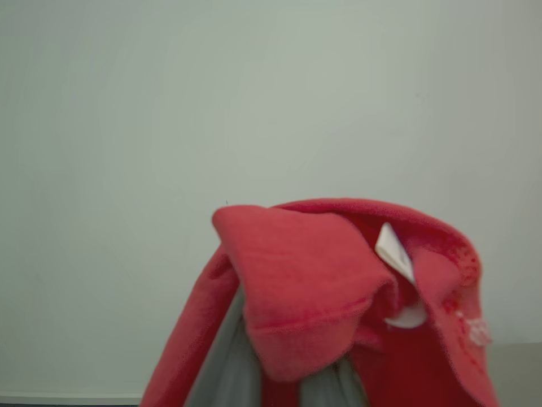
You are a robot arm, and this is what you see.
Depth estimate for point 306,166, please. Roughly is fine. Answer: Around 72 centimetres.
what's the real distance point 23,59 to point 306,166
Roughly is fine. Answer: Around 66 centimetres.
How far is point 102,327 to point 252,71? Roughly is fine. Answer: Around 72 centimetres.
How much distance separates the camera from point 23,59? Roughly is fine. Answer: Around 61 centimetres.
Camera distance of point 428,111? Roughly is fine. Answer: Around 75 centimetres.
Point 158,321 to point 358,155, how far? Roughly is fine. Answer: Around 67 centimetres.
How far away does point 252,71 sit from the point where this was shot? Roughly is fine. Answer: Around 68 centimetres.
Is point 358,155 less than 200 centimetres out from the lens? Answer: Yes.
